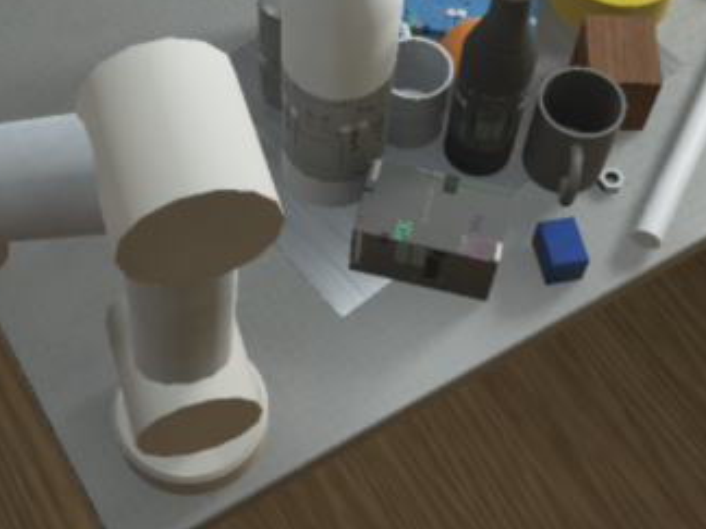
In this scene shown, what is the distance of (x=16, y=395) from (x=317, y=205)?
902mm

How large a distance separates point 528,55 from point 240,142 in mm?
399

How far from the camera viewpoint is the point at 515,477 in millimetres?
1781

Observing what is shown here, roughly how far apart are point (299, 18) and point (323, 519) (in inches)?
40.09

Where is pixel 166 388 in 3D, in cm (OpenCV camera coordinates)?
(-12.2, 8.1, 81.9)

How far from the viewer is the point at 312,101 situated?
3.077ft

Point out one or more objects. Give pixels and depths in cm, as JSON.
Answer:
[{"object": "block", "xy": [624, 59], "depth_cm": 106.8}, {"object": "mug", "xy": [419, 77], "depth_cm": 110.6}, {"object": "box", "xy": [430, 229], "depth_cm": 98.3}]

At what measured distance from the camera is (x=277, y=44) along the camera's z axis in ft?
3.367

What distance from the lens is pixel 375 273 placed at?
3.381ft

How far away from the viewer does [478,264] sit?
979 millimetres

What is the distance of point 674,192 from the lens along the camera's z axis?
1.061m

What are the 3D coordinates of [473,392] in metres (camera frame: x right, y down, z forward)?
(0.177, 0.188, 1.840)

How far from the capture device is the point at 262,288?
1.027 m

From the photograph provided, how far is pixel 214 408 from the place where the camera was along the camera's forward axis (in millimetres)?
828
